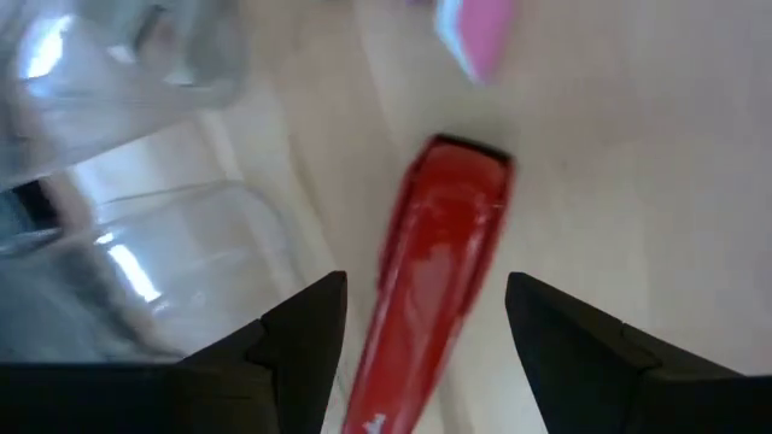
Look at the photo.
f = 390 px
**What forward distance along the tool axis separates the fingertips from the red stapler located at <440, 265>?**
About 29 millimetres.

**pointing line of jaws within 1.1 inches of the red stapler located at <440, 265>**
yes

